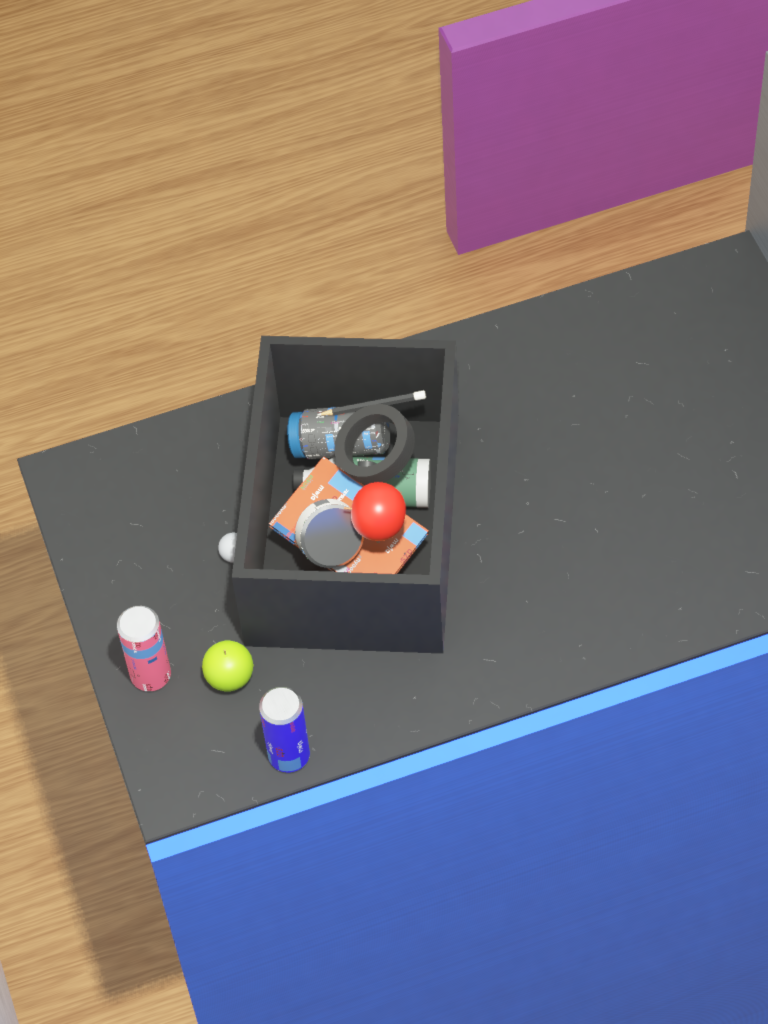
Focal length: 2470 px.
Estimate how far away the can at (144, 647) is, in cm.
307.2
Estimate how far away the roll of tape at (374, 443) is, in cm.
321.1
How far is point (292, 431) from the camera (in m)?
3.283
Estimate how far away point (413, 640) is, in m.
3.179
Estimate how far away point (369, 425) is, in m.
3.249
